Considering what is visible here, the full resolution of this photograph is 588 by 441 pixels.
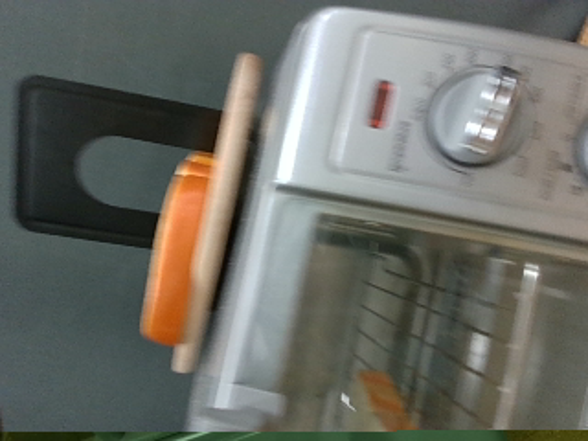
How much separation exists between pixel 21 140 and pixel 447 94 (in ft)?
0.98

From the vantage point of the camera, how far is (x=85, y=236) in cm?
41.8

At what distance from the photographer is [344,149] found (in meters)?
0.23

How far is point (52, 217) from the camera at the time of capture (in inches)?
16.11

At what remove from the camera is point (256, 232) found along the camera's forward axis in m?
0.24

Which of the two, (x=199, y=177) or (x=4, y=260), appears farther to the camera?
(x=4, y=260)

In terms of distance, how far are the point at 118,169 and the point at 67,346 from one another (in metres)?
0.18

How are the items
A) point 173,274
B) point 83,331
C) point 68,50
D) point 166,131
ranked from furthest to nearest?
point 83,331, point 68,50, point 166,131, point 173,274

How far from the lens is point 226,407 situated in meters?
0.23

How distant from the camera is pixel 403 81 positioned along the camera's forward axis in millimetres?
228

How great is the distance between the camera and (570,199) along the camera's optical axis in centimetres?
22.7

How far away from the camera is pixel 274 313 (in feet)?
0.77

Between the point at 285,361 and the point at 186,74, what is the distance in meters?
0.33

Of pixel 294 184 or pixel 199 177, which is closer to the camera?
pixel 294 184

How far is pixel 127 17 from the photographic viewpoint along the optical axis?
1.569ft

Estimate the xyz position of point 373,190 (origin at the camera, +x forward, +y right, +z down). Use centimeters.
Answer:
(22.7, 2.9, -1.2)

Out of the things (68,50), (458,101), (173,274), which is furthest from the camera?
(68,50)

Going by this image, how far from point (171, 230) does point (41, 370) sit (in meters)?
0.35

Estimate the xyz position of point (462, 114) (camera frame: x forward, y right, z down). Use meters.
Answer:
(0.216, 0.061, -0.040)

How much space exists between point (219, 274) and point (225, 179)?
0.184ft

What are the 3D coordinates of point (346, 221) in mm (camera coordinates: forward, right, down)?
(238, 18, 1)

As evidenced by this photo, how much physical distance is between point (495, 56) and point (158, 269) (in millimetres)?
190

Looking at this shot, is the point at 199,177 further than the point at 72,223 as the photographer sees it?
No
